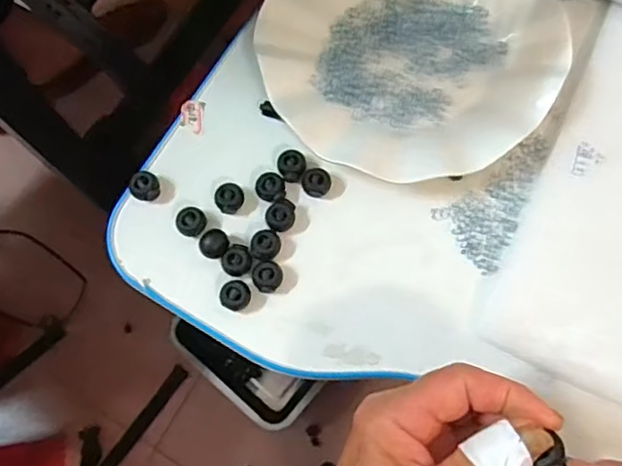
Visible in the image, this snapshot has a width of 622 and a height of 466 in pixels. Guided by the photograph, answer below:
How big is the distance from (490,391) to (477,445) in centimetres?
2.4

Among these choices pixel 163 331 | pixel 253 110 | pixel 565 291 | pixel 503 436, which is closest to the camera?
pixel 503 436

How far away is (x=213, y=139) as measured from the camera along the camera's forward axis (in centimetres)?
37.7

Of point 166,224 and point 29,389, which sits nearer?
point 166,224

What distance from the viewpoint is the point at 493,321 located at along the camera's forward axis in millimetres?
341

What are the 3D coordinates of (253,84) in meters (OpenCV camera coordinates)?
(-0.038, -0.097, 0.385)

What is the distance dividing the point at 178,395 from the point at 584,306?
2.559 feet

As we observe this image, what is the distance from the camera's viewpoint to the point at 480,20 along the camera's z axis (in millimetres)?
381

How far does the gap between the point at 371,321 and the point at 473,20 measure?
0.672 feet

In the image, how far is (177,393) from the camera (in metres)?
0.982

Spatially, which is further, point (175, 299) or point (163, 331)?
point (163, 331)

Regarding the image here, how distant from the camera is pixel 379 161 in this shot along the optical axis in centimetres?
35.3

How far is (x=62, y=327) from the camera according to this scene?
3.366 feet

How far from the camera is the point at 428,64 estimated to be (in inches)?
14.94

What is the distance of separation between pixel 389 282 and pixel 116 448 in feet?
2.581

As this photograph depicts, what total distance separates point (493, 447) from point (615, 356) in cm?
12.5

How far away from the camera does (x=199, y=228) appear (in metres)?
0.356

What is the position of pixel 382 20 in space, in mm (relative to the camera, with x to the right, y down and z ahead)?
(48, -141, 391)

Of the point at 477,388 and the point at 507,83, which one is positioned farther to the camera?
the point at 507,83

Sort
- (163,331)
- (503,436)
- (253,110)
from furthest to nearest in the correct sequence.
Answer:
(163,331) > (253,110) > (503,436)

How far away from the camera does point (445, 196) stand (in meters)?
0.363

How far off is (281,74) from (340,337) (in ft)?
0.546

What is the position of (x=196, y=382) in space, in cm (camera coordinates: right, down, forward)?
(-19.2, 25.0, 98.3)
